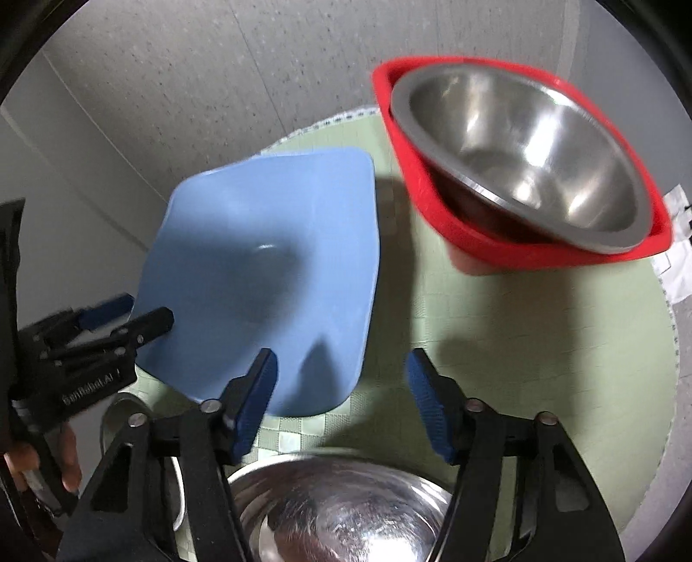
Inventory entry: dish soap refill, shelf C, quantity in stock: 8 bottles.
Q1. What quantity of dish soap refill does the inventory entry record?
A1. The entry records 8 bottles.

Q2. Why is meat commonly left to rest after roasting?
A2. Resting helps the meat retain its juices when it is carved.

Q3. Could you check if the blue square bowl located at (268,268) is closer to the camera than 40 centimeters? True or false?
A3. true

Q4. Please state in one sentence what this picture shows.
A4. The picture shows a robotic gripper positioned above several bowls on a pale green surface covering.

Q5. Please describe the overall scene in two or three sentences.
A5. A light blue bowl and a red bowl holding a shiny metal bowl rest on a pale green covering with a patterned edge. Another metal bowl is partly visible at the bottom, between the dark jaws of a gripper. A second black gripper and part of a hand appear on the left side.

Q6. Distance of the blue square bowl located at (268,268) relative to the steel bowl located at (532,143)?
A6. 27.5 centimeters

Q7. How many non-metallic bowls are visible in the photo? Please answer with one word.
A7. Two

